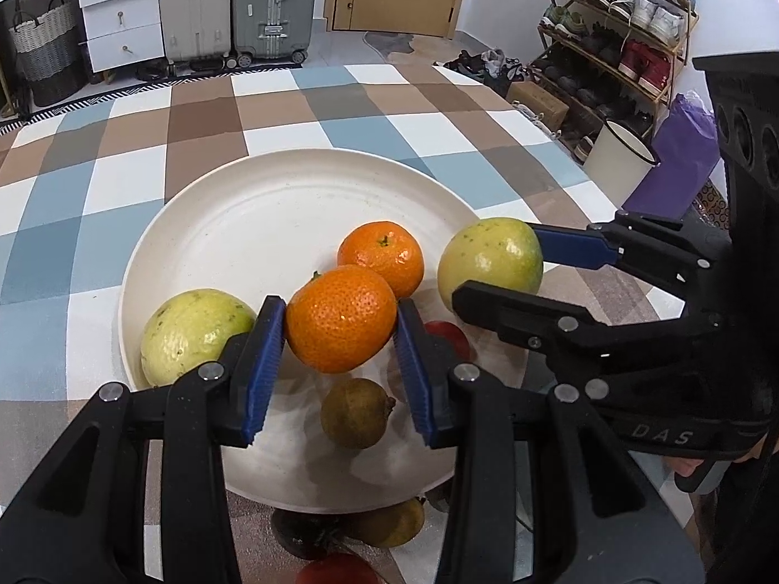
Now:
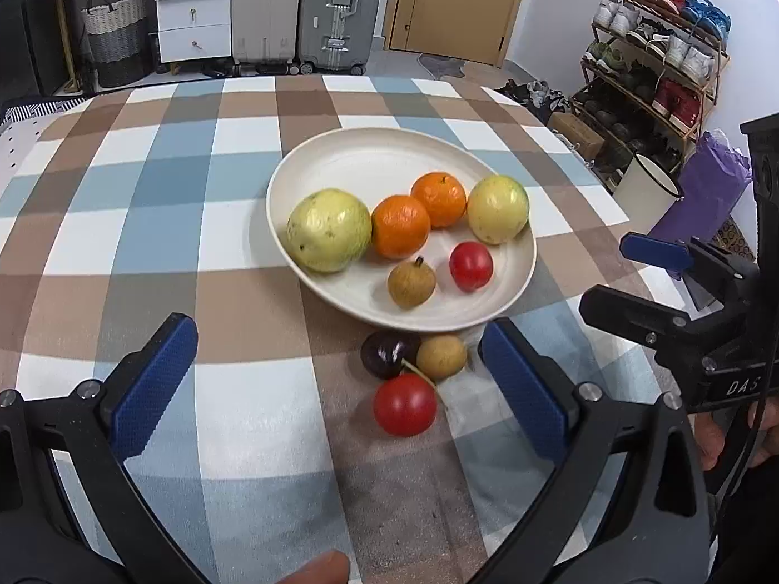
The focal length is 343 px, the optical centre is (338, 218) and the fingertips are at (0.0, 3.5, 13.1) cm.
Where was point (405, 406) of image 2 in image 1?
out of view
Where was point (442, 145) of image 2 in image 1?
[383, 165]
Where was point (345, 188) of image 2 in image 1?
[232, 263]
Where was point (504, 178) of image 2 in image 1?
[499, 222]
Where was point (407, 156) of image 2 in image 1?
[334, 186]
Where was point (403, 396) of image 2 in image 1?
out of view
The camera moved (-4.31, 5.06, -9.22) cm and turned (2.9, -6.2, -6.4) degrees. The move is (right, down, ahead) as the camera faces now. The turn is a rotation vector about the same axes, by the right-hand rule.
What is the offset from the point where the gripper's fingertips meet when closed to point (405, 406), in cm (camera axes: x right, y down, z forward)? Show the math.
In image 1: out of view, so can't triangulate
Depth by eye ≈ 14.5 cm
Right of the camera ≈ 3.2 cm
Down from the camera ≈ 9.1 cm
Offset = (right, down, depth) − fingertips = (3.2, 9.1, 14.5) − (0.0, 3.5, 13.1) = (3.2, 5.6, 1.4) cm
Would the fingertips close on that exact spot? no
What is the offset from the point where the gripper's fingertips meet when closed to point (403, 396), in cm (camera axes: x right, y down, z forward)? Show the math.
In image 1: out of view, so can't triangulate
Depth by eye ≈ 14.9 cm
Right of the camera ≈ 3.1 cm
Down from the camera ≈ 8.7 cm
Offset = (right, down, depth) − fingertips = (3.1, 8.7, 14.9) − (0.0, 3.5, 13.1) = (3.1, 5.2, 1.8) cm
Would the fingertips close on that exact spot? no
